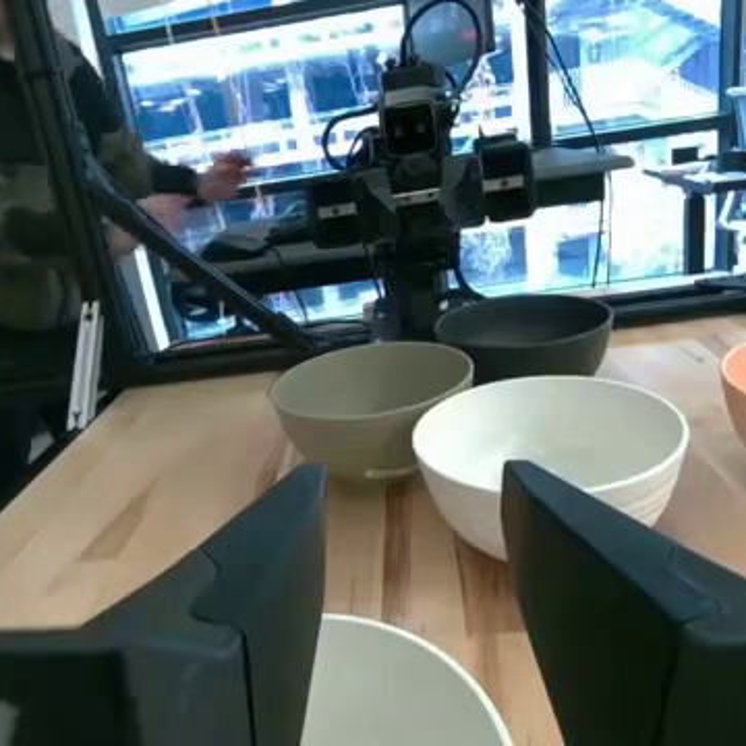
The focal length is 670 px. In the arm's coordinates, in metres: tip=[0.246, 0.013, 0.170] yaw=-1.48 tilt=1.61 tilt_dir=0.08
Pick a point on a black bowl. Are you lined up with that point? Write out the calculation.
Black bowl: pixel (564, 349)
Where the gripper would land if it went straight down: below the image
Offset right in the image ≈ 0.136 m
Offset up in the image ≈ 0.400 m
Image right, in the arm's axes = (cos(yaw), sin(yaw)) = (cos(-1.48), sin(-1.48)) = (0.091, -0.996)
Image up, in the arm's axes = (-sin(yaw), cos(yaw)) = (0.996, 0.091)
Move = offset right × image right + offset up × image up = 0.136 × (0.091, -0.996) + 0.400 × (0.996, 0.091) = (0.411, -0.099) m
Target = tip + move = (0.246, 0.013) + (0.411, -0.099) = (0.657, -0.086) m
Length of the move = √(0.411² + (-0.099)²) = 0.423 m
Lined up (within 0.02 m)? 0.423 ≥ 0.02, so no
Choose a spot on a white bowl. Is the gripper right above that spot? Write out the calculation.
White bowl: pixel (587, 425)
Where the gripper would land if it went straight down: below the image
Offset right in the image ≈ 0.121 m
Offset up in the image ≈ 0.299 m
Image right, in the arm's axes = (cos(yaw), sin(yaw)) = (cos(-1.48), sin(-1.48)) = (0.091, -0.996)
Image up, in the arm's axes = (-sin(yaw), cos(yaw)) = (0.996, 0.091)
Move = offset right × image right + offset up × image up = 0.121 × (0.091, -0.996) + 0.299 × (0.996, 0.091) = (0.309, -0.093) m
Target = tip + move = (0.246, 0.013) + (0.309, -0.093) = (0.555, -0.080) m
Length of the move = √(0.309² + (-0.093)²) = 0.323 m
Lined up (within 0.02 m)? 0.323 ≥ 0.02, so no
